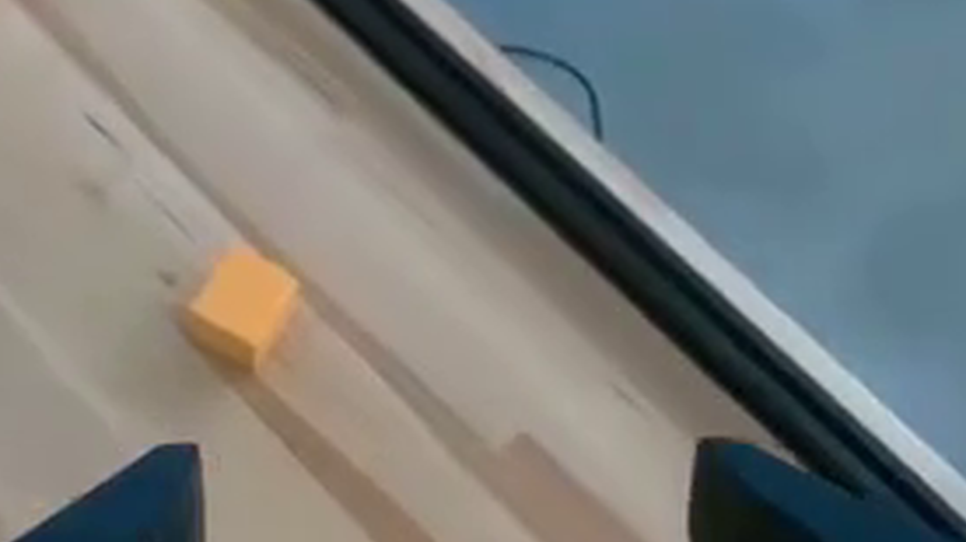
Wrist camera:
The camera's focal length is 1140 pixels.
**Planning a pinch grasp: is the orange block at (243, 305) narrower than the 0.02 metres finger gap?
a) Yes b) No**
b

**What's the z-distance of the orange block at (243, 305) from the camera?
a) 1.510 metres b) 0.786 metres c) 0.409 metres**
c

